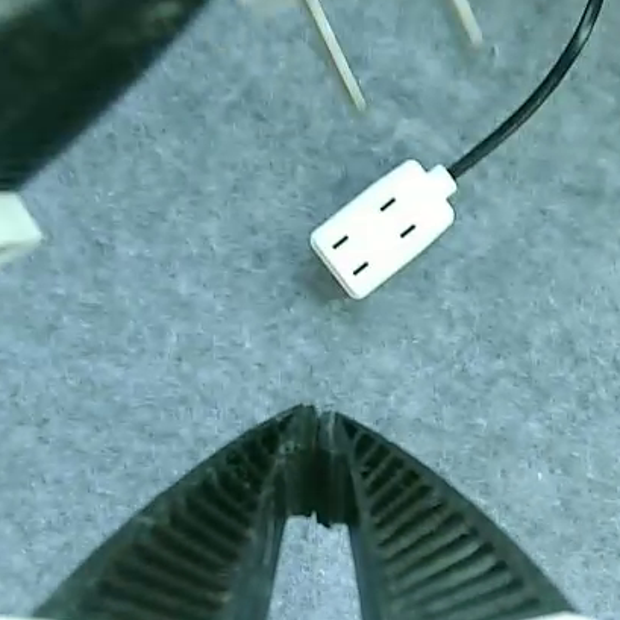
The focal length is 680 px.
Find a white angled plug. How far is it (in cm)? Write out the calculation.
Pixel: (394, 222)
Edge pixels: (330, 272), (450, 176)
Size in the image = sqrt((450 - 330)**2 + (272 - 176)**2) = 154 px
Actual size ~ 5.7 cm
Depth = focal length * actual size / size in the image = 680 * 5.7 / 154 = 25.2 cm
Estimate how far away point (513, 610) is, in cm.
8.3
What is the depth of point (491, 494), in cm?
26.7
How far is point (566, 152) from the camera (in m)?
0.268
